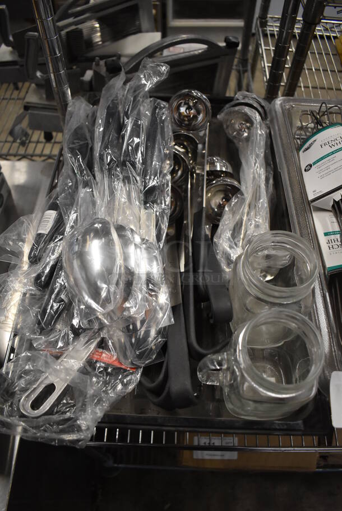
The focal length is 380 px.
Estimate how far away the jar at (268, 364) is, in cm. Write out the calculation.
Edges: (225, 407), (316, 327)
Physical size ≈ 11.9 cm
Apparent size = sqrt((316 - 225)^2 + (407 - 327)^2) = 121 px
Depth = focal length * physical size / apparent size = 380 * 11.9 / 121 = 37.4 cm
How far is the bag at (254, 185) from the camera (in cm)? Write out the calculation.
Edges: (235, 97), (228, 279)
Physical size ≈ 27.0 cm
Apparent size = sqrt((235 - 228)^2 + (279 - 97)^2) = 182 px
Depth = focal length * physical size / apparent size = 380 * 27.0 / 182 = 56.4 cm
